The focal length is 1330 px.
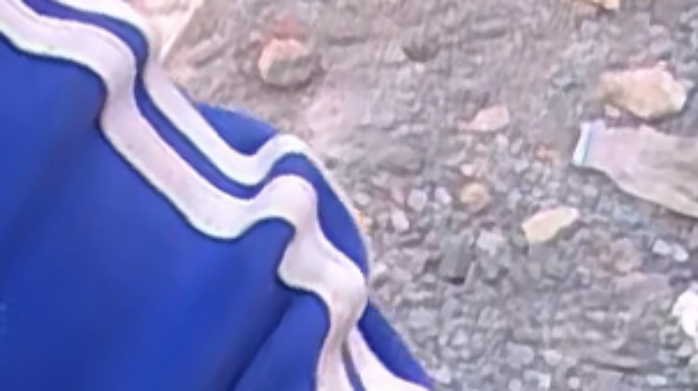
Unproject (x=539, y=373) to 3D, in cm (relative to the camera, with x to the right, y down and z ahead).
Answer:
(9.5, 8.8, 66.0)

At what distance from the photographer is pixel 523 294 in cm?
68.9

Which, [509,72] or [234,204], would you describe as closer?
[234,204]

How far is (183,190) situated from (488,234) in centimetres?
52.9

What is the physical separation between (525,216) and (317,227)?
526 millimetres

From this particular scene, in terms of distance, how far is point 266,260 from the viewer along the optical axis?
20.6cm

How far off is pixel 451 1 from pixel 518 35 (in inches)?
1.89

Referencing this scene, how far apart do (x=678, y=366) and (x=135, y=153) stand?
1.675ft

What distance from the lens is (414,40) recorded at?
31.88 inches

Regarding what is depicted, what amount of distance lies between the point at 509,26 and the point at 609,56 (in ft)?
0.208

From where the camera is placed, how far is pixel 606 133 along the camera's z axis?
0.763 meters

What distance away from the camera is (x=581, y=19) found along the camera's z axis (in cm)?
82.1

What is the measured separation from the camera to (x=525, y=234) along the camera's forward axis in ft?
2.354

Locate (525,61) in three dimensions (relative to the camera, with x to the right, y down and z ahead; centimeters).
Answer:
(10.7, -8.1, 80.0)

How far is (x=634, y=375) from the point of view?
2.156ft

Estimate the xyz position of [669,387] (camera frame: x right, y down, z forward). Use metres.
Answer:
(0.158, 0.095, 0.653)

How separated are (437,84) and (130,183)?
0.596 metres

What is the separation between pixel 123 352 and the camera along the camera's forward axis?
194 millimetres

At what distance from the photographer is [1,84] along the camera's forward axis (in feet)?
0.599
